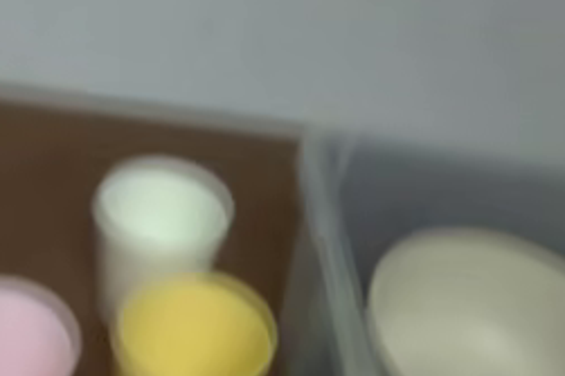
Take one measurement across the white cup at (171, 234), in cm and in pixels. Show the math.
True size ≈ 7.3 cm
Opposite edges: (100, 241), (225, 230)
Size in the image = √((225 − 100)² + (241 − 230)²) = 125 px
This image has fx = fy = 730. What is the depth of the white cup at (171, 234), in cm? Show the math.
Depth = focal length × true size / size in the image = 730 × 7.3 / 125 = 42.6 cm
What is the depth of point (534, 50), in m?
0.63
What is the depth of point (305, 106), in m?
0.65
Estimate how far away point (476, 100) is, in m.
0.66
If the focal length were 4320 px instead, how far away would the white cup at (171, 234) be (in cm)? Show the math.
Depth = focal length × true size / size in the image = 4320 × 7.3 / 125 = 252.3 cm
